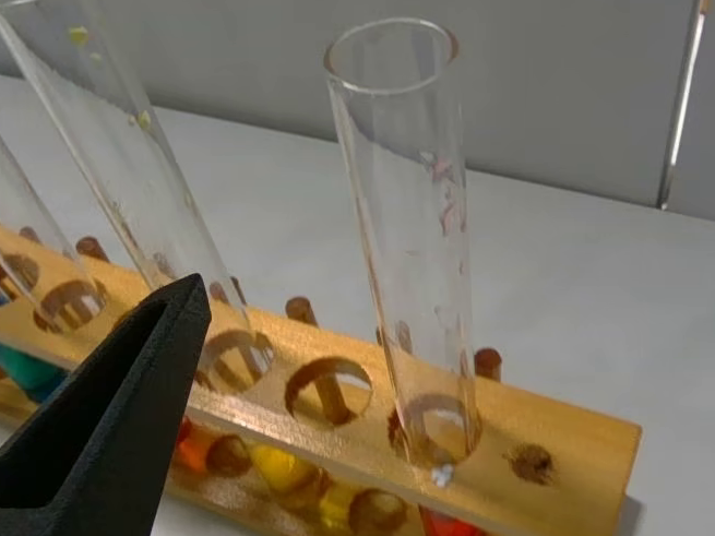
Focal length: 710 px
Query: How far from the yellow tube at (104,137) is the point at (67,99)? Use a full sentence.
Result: As the crow flies, the point at (67,99) to the yellow tube at (104,137) is 0.9 cm.
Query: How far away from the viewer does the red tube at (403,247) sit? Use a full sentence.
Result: As far as I can tell, the red tube at (403,247) is 11.0 cm from the camera.
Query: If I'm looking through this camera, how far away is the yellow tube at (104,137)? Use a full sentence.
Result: The distance between the lens and the yellow tube at (104,137) is 13.7 cm.
